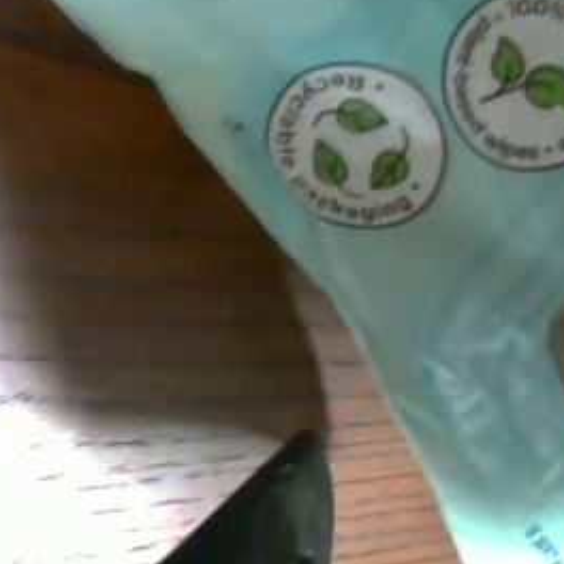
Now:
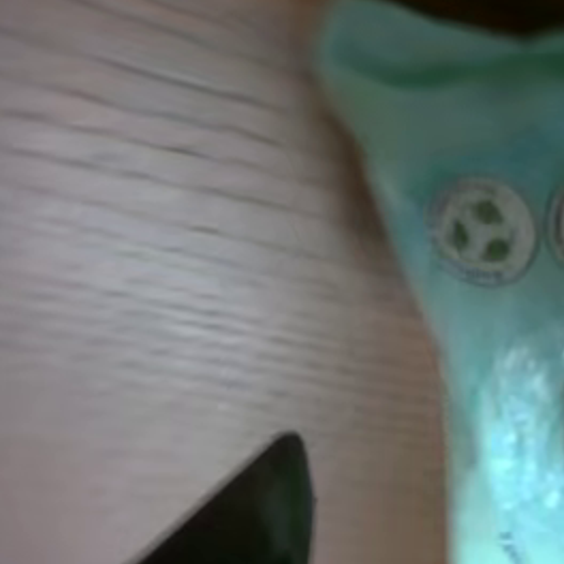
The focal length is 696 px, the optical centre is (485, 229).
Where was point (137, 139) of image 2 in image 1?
out of view
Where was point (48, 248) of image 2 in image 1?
out of view
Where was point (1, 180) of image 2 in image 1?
out of view
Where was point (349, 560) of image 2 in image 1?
out of view
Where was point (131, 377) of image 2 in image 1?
out of view
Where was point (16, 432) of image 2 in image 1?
out of view
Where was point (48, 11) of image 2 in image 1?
out of view
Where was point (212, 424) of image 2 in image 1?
out of view
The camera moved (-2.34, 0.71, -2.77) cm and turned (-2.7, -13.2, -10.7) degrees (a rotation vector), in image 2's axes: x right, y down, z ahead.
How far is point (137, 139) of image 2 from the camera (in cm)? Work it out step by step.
Same point in image 1: out of view, so can't triangulate
Depth by eye ≈ 10.6 cm
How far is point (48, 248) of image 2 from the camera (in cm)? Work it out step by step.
Same point in image 1: out of view, so can't triangulate
Depth by eye ≈ 11.2 cm
